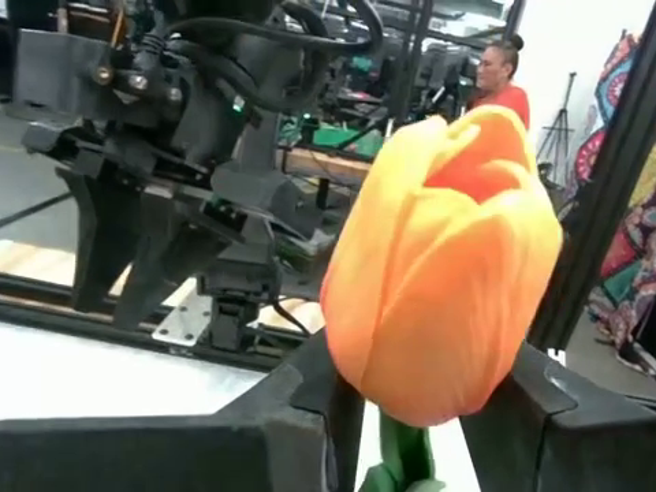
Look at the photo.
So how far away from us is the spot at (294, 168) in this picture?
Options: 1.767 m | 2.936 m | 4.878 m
1.767 m

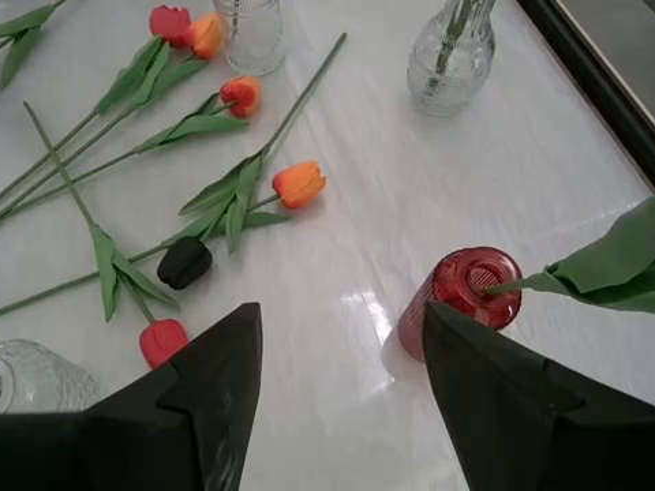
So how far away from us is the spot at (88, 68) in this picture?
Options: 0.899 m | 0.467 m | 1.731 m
0.467 m

